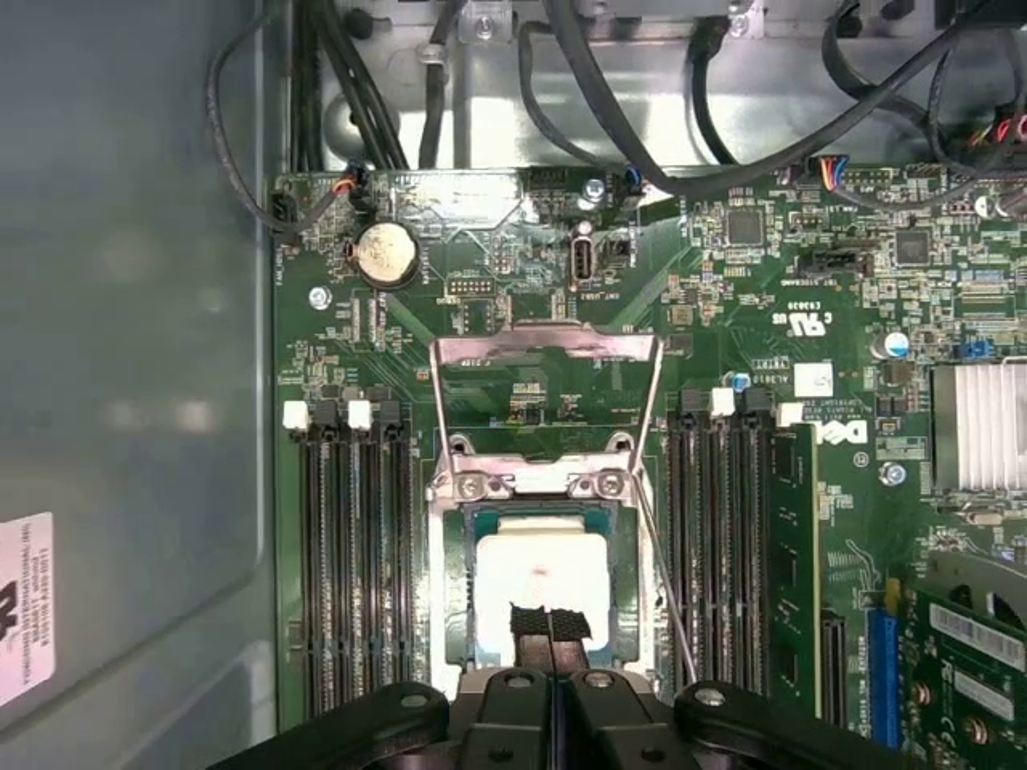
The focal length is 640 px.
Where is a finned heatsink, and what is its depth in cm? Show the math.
Pixel: (979, 397)
Edges: (979, 364), (979, 490)
Size in pixels = 490 - 364 = 126 px
True size ~ 4.2 cm
Depth = focal length * true size / size in pixels = 640 * 4.2 / 126 = 21.3 cm
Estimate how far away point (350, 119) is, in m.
0.236
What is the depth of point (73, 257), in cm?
12.6
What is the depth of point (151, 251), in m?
0.154
